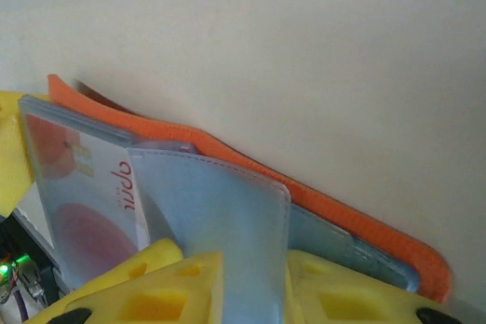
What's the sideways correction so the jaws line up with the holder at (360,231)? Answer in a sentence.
Relative to the jaws, the side-to-side position of the holder at (360,231) is 0.9 inches to the right.
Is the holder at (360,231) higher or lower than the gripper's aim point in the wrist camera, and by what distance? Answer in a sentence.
In the gripper's frame, the holder at (360,231) sits relative to its pointing line, up or down, at 0.7 inches up.
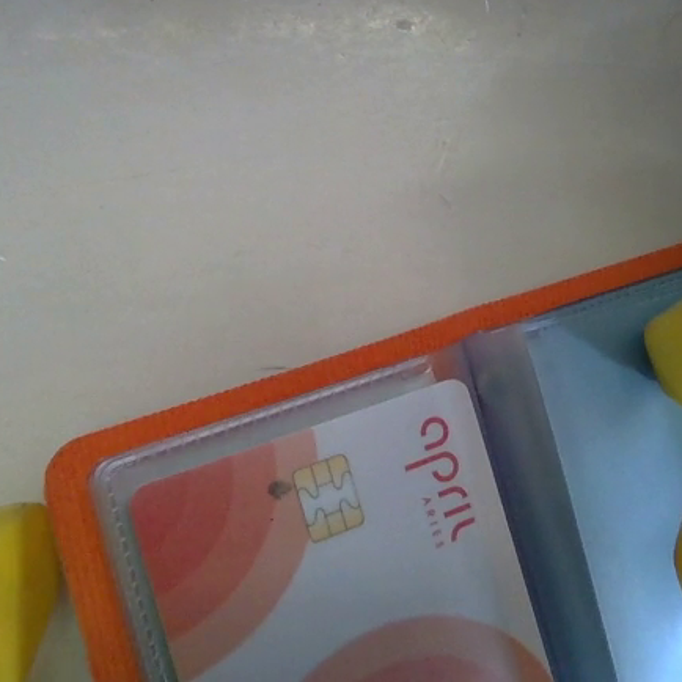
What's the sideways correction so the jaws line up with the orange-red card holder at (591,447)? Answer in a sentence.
Relative to the jaws, the side-to-side position of the orange-red card holder at (591,447) is 1.6 inches to the right.
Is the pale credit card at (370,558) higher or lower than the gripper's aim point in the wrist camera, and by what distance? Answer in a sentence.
In the gripper's frame, the pale credit card at (370,558) sits relative to its pointing line, up or down, at 0.3 inches down.
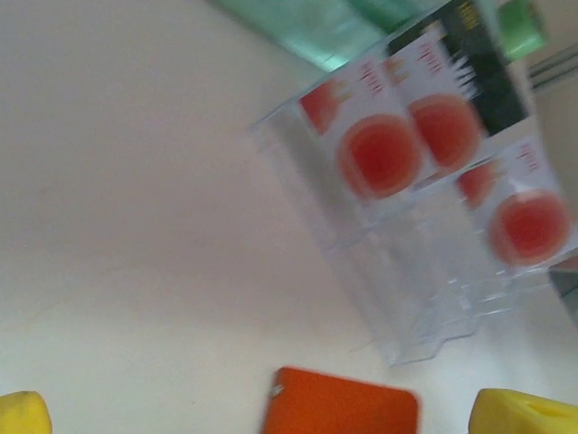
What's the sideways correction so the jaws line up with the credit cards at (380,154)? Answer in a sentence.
Relative to the jaws, the side-to-side position of the credit cards at (380,154) is 3.1 inches to the right.
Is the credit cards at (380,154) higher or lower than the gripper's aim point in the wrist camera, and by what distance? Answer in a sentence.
In the gripper's frame, the credit cards at (380,154) sits relative to its pointing line, up or down, at 0.5 inches up.
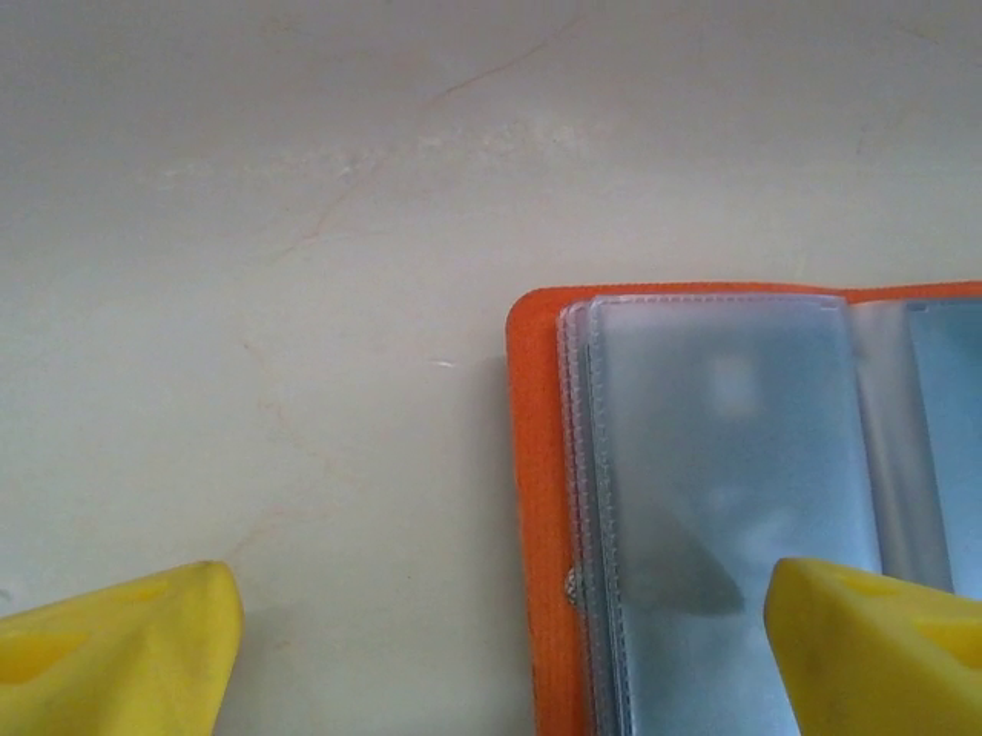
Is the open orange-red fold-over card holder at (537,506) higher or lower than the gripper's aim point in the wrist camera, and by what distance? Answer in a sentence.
In the gripper's frame, the open orange-red fold-over card holder at (537,506) sits relative to its pointing line, up or down, at 0.2 inches up.
